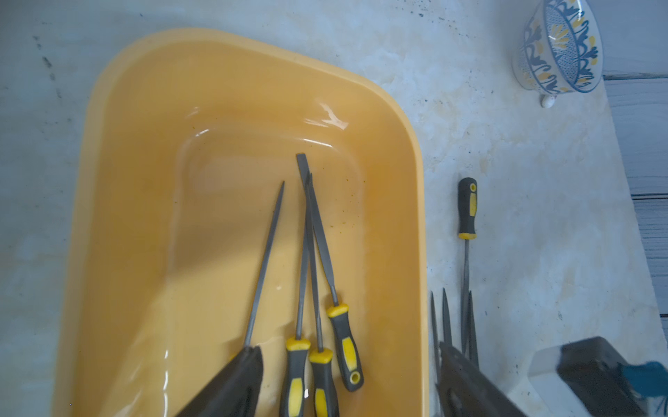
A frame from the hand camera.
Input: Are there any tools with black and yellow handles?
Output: Yes, several
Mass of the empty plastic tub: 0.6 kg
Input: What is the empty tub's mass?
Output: 0.6 kg
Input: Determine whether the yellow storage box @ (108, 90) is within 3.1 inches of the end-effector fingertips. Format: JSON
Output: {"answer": false}
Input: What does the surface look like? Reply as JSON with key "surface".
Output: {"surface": "pale, slightly stained flat surface"}
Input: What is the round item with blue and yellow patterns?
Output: A patterned cup or bowl
